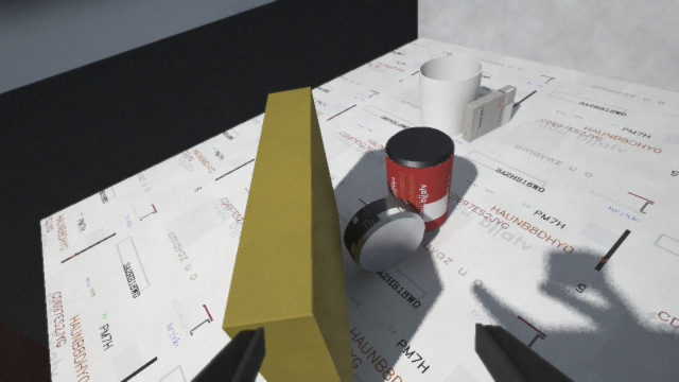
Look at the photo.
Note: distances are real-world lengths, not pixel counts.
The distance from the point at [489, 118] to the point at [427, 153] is 0.235m.
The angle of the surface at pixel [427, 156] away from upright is 88 degrees.
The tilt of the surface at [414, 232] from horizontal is 90 degrees.
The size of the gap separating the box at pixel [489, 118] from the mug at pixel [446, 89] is 0.008m.
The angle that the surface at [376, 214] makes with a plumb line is 78 degrees.
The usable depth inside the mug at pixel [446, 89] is 0.093m.
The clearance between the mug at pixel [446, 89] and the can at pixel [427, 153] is 0.137m.
